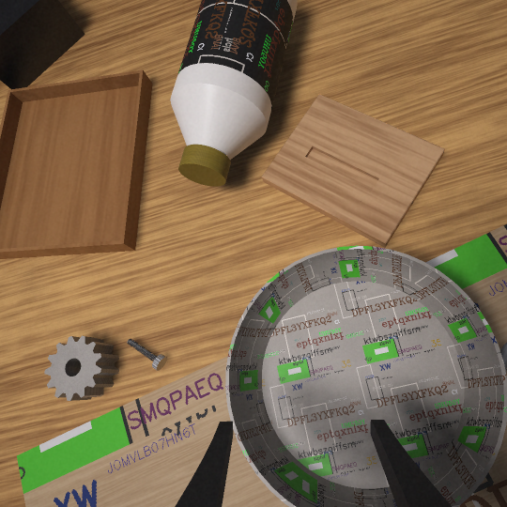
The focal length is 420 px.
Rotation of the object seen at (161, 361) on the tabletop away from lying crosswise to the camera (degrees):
32 degrees
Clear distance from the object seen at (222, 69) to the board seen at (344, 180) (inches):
0.6in
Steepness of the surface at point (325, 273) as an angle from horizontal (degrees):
72 degrees
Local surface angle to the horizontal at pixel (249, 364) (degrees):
72 degrees
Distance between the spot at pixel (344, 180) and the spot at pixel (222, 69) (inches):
3.9in
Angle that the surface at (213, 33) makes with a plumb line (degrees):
86 degrees
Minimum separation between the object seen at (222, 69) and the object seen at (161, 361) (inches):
4.3in
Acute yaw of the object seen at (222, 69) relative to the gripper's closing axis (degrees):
77 degrees
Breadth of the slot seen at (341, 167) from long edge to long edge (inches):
0.4in
